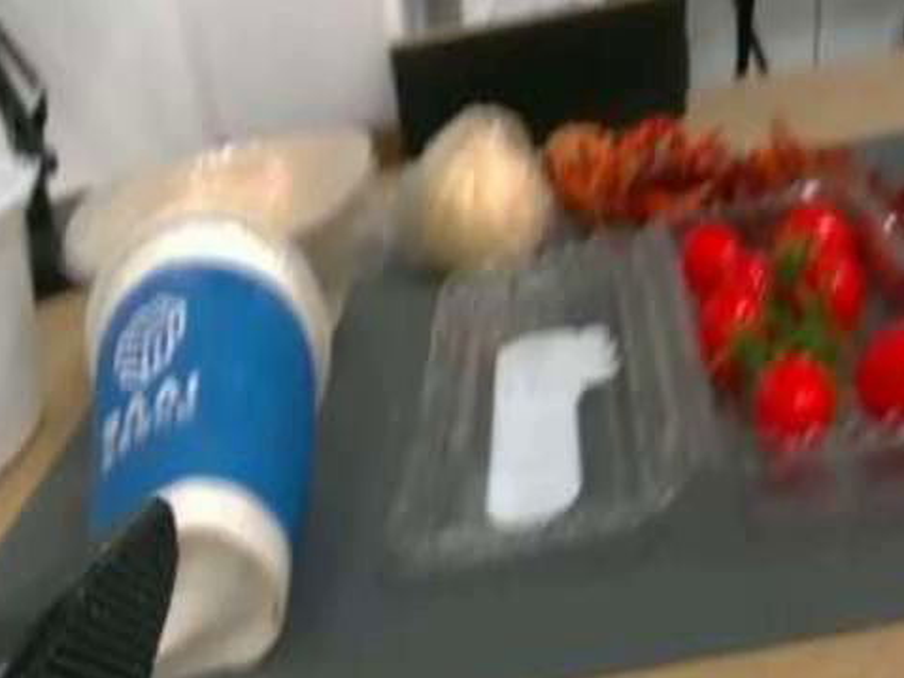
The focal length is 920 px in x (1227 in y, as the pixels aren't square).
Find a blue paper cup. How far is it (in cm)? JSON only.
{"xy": [206, 327], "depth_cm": 30.6}
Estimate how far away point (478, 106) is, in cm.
70.7
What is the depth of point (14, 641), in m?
0.088
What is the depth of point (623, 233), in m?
0.527
